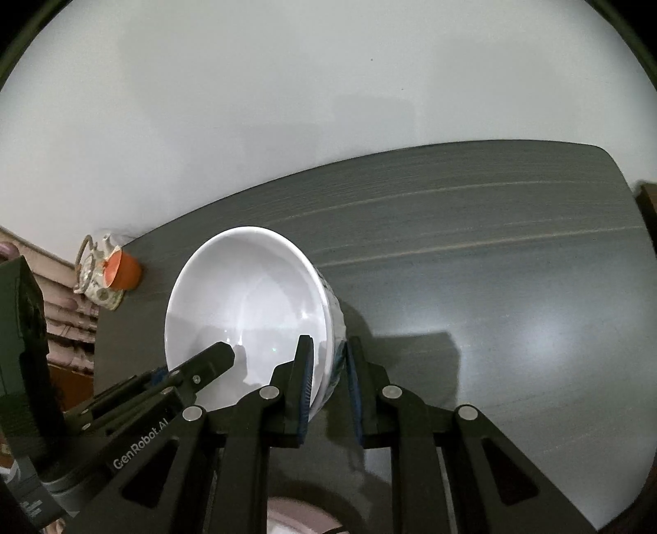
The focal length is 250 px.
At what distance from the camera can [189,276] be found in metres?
0.148

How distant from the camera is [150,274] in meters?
0.418

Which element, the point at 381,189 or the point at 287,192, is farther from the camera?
the point at 287,192

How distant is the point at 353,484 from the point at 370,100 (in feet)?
1.387

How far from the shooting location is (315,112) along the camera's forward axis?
10.18 inches

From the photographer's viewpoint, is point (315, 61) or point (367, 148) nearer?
point (315, 61)

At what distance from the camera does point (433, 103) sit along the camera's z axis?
0.233 m

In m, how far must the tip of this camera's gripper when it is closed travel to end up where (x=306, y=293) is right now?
0.041

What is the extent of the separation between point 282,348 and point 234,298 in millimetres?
48

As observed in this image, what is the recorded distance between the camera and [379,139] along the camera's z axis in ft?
0.972

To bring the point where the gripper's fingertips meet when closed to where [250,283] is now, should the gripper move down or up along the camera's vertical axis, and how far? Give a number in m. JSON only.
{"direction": "up", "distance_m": 0.032}

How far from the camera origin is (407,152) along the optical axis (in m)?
0.301

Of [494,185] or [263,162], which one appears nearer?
[494,185]

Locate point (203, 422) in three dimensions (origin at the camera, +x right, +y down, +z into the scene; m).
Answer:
(-0.038, 0.045, 0.062)

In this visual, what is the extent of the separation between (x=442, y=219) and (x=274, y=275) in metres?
0.199

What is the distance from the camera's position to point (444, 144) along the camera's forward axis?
11.30 inches

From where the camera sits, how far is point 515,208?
22.9 centimetres

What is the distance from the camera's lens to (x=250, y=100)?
0.775 ft

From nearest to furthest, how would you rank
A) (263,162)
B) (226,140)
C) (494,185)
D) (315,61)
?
(315,61) → (494,185) → (226,140) → (263,162)

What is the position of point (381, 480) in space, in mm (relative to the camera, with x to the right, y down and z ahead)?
(54, 204, 189)

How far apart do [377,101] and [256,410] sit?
312 millimetres

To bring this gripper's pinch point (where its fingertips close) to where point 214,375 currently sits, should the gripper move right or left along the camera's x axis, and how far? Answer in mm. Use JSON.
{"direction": "left", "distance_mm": 77}

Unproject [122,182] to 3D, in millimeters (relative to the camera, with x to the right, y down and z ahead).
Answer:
(-374, -170, 321)

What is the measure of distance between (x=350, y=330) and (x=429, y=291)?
89 millimetres

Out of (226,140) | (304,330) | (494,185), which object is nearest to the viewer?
(304,330)

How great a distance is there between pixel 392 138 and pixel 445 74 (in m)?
0.118

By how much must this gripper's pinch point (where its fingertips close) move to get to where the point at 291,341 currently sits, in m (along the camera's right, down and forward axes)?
(-0.026, 0.006, 0.034)
